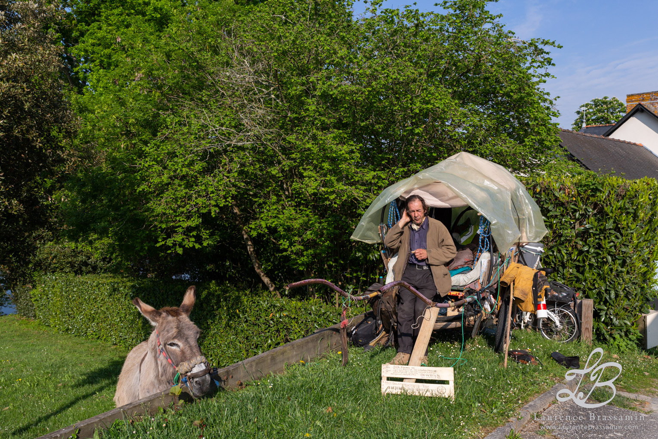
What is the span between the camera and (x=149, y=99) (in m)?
9.70

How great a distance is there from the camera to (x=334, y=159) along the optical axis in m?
7.60

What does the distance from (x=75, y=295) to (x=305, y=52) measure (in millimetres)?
10447

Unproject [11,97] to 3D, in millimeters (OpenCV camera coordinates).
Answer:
(-6595, -2526, 9422)

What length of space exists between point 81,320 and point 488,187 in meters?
12.5

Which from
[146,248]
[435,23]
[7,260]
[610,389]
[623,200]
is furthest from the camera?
[7,260]

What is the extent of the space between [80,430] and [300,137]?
5559 mm

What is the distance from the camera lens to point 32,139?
10.0 metres

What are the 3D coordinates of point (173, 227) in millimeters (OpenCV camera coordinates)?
(-3290, 177, 9562)

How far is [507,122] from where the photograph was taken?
9.15m

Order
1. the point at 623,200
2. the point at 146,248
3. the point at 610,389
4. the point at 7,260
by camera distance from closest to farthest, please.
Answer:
1. the point at 610,389
2. the point at 623,200
3. the point at 146,248
4. the point at 7,260

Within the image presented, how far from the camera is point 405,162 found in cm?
860

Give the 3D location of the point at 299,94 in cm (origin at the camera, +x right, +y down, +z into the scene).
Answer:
(-54, -231, 837)

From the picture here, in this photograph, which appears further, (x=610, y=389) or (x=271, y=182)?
(x=271, y=182)

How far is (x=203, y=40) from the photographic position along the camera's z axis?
10461 millimetres

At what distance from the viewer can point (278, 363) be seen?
213 inches

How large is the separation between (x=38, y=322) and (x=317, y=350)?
1388cm

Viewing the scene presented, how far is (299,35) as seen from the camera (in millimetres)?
8297

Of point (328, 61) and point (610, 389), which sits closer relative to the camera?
point (610, 389)

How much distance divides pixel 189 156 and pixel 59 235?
662cm

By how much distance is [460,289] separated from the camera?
6078 mm

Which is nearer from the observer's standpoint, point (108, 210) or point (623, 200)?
point (623, 200)

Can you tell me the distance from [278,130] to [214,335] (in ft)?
13.4
